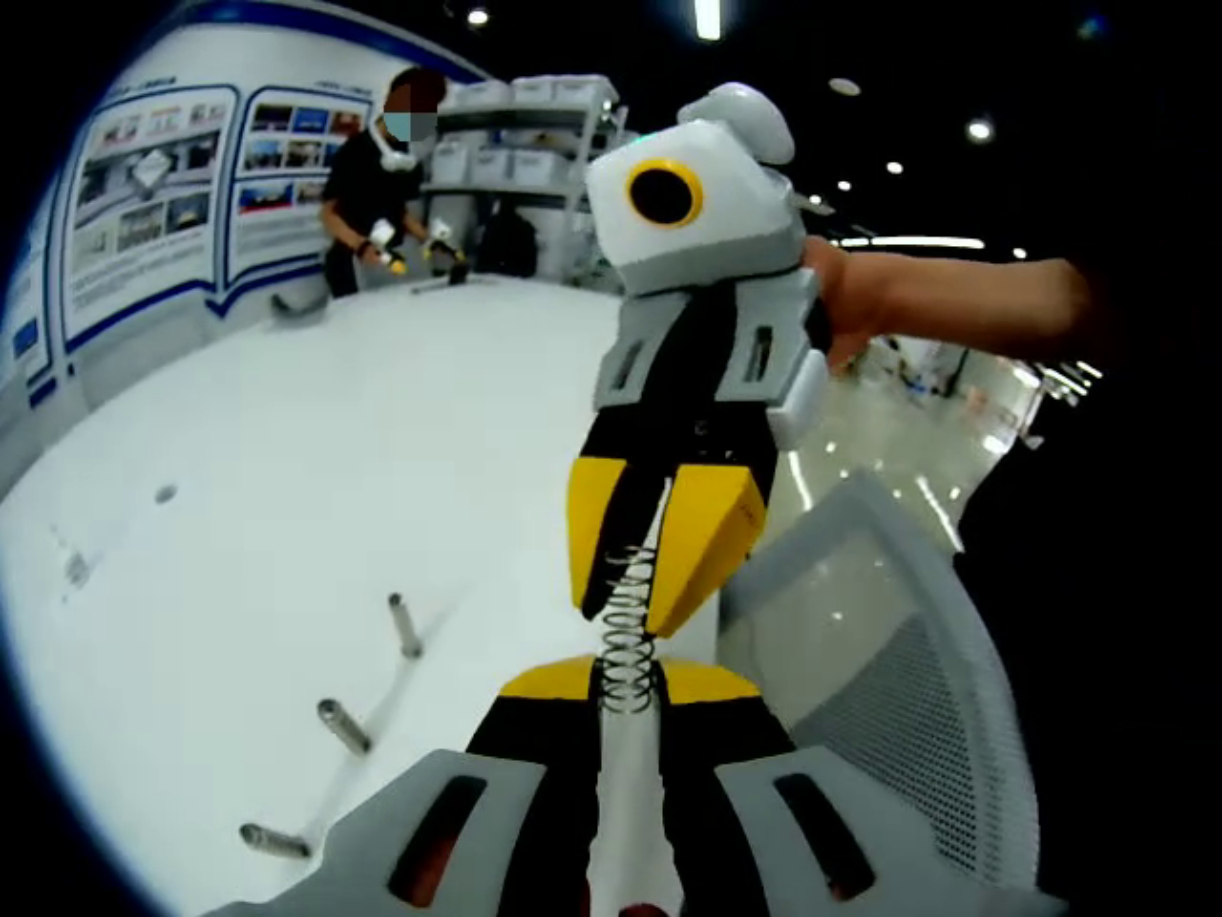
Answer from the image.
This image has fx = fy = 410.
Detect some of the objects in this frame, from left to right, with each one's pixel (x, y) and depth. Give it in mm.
small metal cylinder: [331, 713]; 133 mm
small metal cylinder: [411, 646]; 222 mm
white storage bin: [451, 161]; 1889 mm
white storage bin: [493, 165]; 1931 mm
black backpack: [508, 243]; 2069 mm
white storage bin: [541, 169]; 1927 mm

